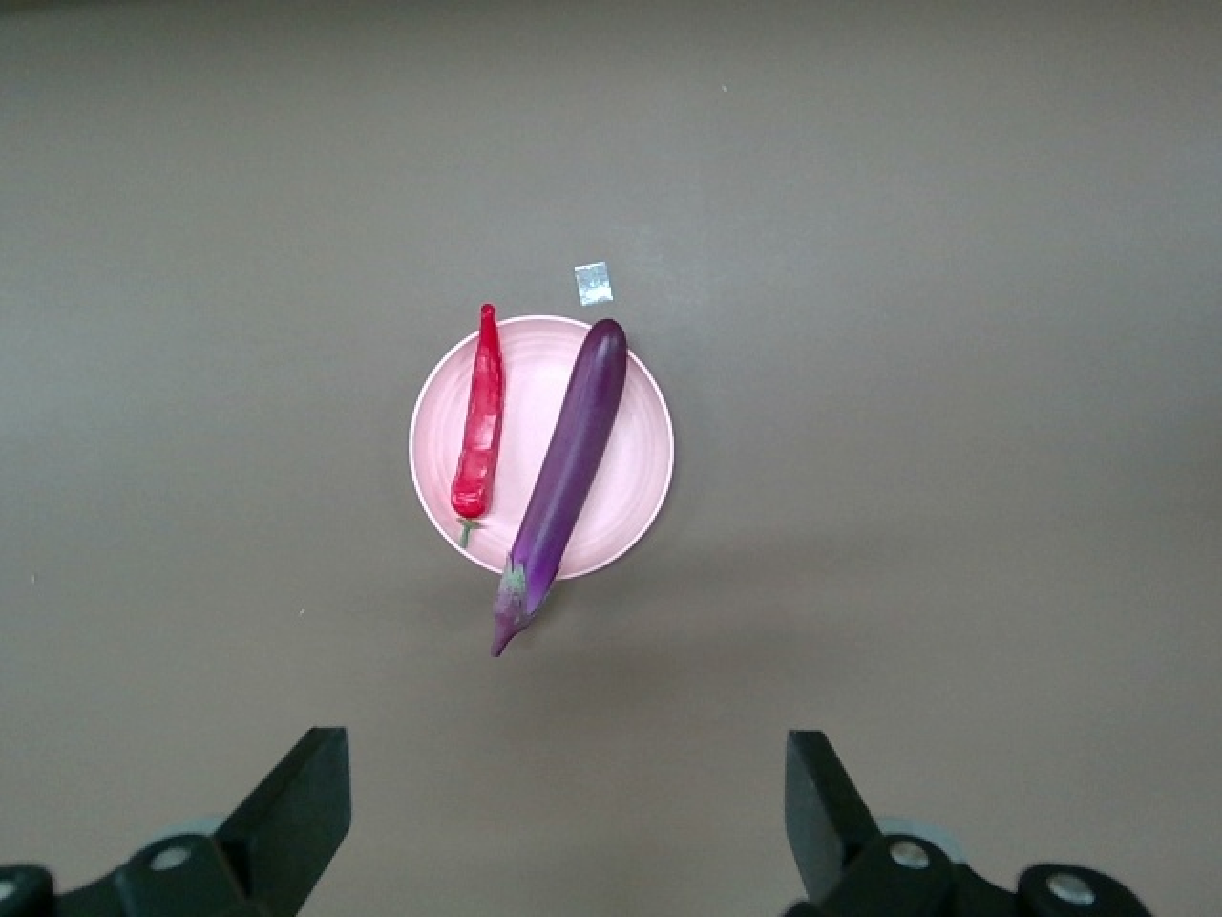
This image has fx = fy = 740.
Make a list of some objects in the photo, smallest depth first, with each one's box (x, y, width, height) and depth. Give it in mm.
- purple eggplant: [491, 319, 137, 336], 528 mm
- red chili pepper: [451, 304, 53, 244], 545 mm
- pink plate: [409, 315, 265, 264], 561 mm
- small silver square: [575, 262, 38, 44], 563 mm

